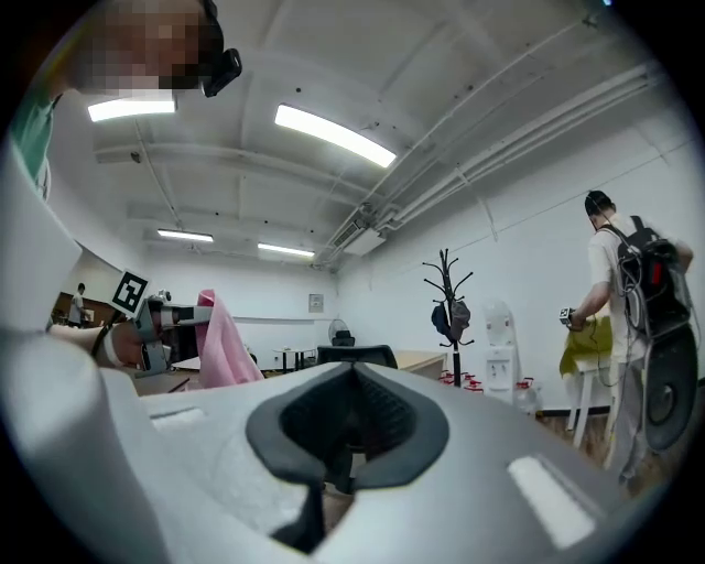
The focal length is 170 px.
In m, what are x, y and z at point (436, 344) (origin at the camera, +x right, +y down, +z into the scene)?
(1.266, 0.971, 2.292)

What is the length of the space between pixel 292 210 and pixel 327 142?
5.259 ft

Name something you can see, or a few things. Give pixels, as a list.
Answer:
- pink cloth (226, 348)

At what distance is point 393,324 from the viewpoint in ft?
10.378

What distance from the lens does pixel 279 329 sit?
4.430m

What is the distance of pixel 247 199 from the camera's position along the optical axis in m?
2.733

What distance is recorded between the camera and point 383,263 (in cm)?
362.3

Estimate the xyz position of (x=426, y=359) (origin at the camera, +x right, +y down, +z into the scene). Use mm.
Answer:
(912, 986, 1863)

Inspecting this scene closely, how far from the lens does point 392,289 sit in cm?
330.0

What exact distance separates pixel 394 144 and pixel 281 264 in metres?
4.265

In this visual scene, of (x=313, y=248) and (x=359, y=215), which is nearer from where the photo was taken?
(x=359, y=215)

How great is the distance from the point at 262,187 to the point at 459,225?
3329mm

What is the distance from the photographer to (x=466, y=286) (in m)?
2.001

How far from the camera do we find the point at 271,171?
2.213m

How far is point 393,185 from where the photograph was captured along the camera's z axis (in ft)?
9.082

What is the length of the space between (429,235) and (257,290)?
446.4cm

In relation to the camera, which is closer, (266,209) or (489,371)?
(489,371)

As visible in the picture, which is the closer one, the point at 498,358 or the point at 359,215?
the point at 498,358
